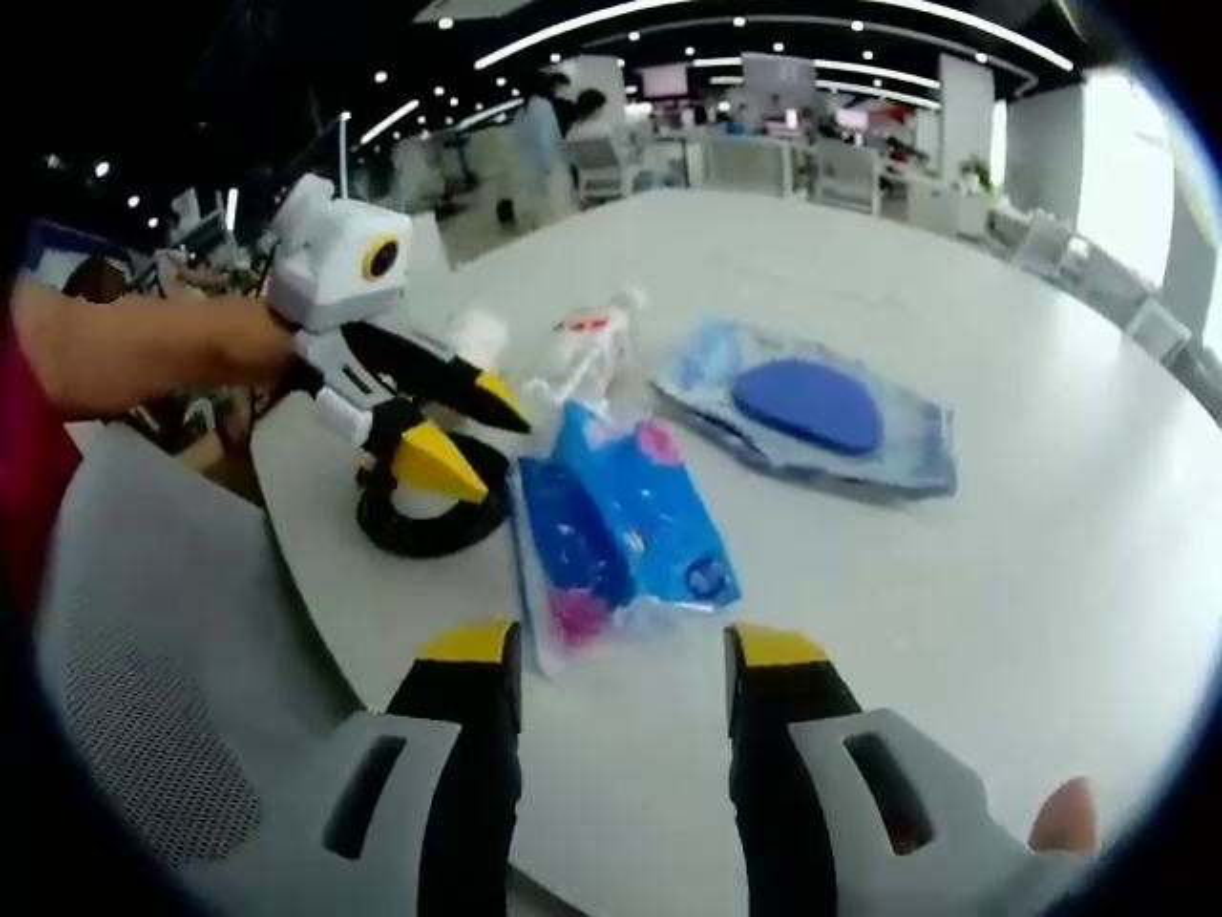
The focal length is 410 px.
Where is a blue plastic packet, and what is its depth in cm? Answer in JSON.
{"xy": [617, 543], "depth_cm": 17.0}
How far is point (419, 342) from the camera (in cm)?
22.7
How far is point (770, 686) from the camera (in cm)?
7.2
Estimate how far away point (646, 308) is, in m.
0.417
